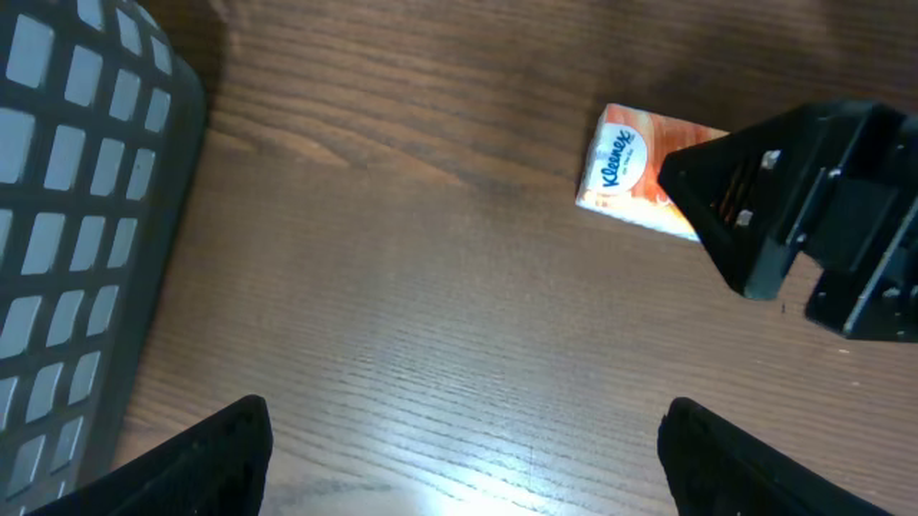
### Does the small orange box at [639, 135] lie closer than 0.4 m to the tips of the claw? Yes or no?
yes

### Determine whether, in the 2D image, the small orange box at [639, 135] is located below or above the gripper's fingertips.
above

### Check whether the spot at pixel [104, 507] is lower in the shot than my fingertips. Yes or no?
yes

